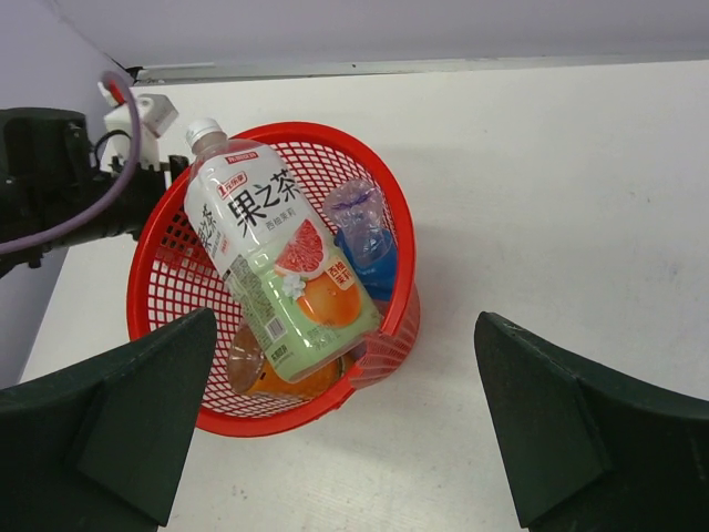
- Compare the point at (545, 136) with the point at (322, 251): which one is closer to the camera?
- the point at (322, 251)
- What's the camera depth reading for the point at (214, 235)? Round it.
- roughly 33 cm
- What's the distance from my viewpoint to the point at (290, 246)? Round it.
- roughly 32 cm
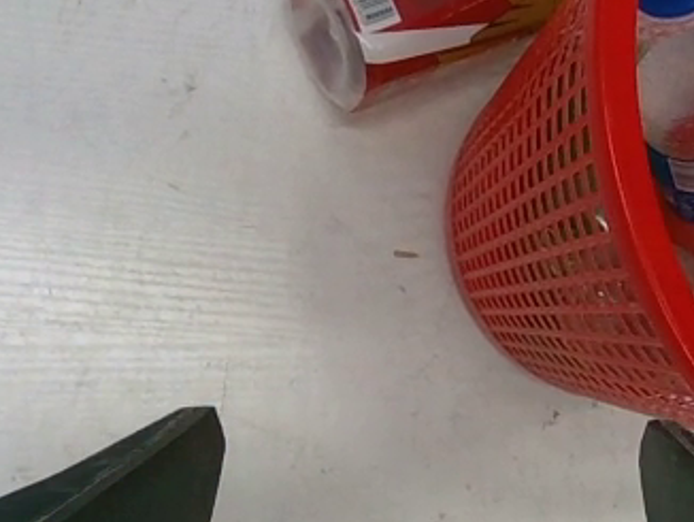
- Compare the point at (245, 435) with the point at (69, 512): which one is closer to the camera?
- the point at (69, 512)
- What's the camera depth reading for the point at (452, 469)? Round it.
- roughly 40 cm
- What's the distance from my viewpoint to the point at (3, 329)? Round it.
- roughly 36 cm
